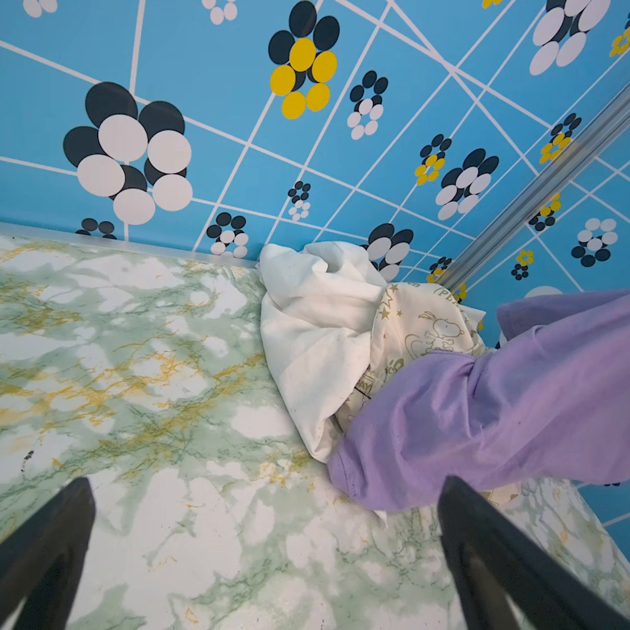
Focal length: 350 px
<question>Is the lavender cloth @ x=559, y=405 positioned less than 500 mm from the arm's fingertips?</question>
<answer>yes</answer>
